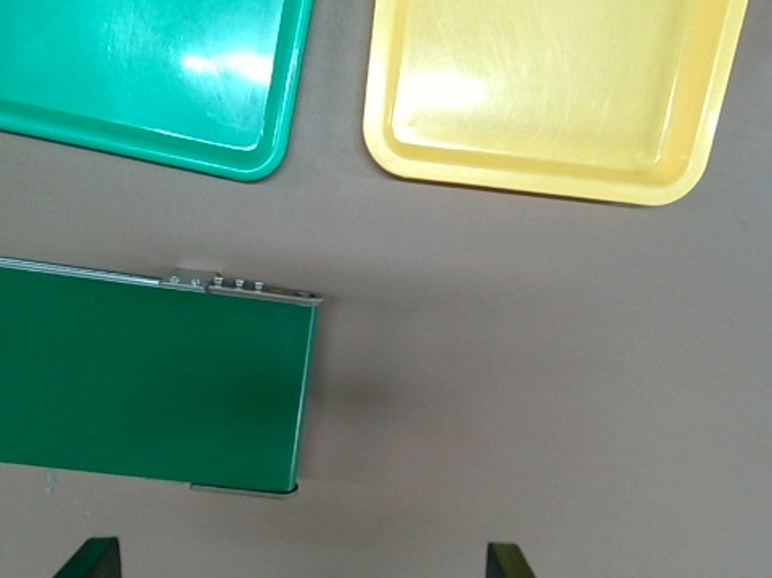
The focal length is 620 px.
With columns numbered from the right edge, is the column shift that would bring the yellow tray @ 536,68 to the centre negative or positive?
Answer:
Positive
To make the centring error on the yellow tray @ 536,68 worse, should the camera be rotated right or left?
Answer:
Left
